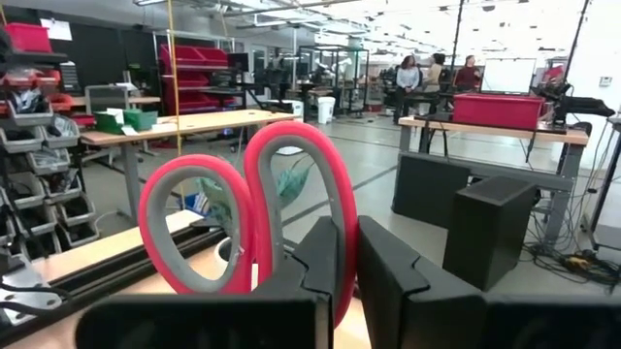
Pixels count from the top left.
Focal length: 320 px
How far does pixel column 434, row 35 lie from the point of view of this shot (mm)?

4809 mm.

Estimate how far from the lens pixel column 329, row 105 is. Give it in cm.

540.3 cm.

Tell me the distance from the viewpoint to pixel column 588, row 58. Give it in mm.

3196 mm.

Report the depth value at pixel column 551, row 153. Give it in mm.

2283 mm.

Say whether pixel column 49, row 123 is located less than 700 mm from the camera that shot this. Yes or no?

No.

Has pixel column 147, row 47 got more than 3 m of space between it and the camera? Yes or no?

Yes.

